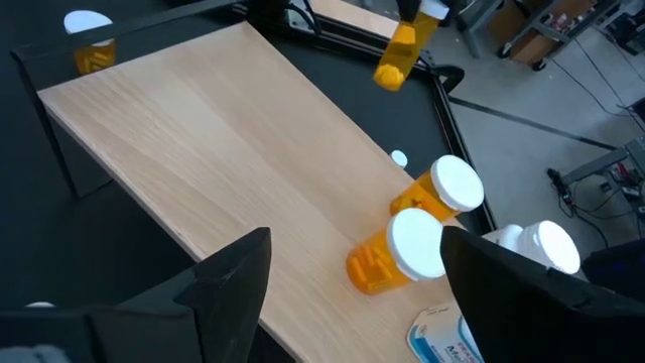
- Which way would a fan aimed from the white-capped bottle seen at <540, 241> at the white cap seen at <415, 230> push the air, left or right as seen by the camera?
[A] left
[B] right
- A
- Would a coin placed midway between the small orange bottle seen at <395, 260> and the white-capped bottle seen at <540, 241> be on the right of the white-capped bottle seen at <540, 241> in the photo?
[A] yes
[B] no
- B
